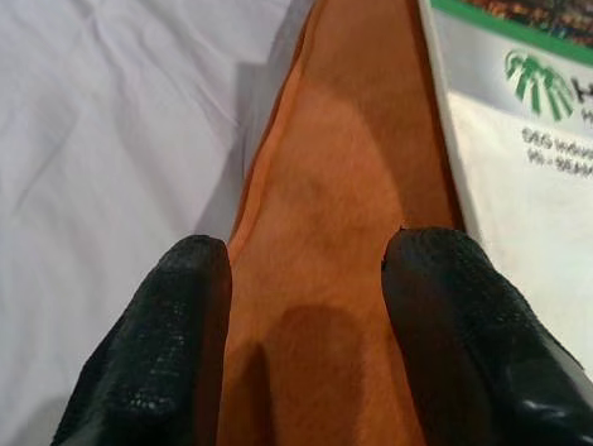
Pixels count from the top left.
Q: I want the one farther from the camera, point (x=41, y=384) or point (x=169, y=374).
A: point (x=41, y=384)
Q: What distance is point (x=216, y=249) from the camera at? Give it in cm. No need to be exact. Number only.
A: 10
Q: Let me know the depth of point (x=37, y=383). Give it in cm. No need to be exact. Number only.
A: 19
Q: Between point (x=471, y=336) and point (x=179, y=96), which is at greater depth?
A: point (x=179, y=96)
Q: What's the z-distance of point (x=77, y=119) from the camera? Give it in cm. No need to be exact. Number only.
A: 25
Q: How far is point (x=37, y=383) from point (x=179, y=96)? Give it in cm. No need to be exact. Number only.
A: 16
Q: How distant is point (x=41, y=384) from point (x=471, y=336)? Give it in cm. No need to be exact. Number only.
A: 18
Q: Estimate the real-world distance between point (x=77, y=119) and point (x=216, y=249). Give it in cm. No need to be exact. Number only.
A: 19
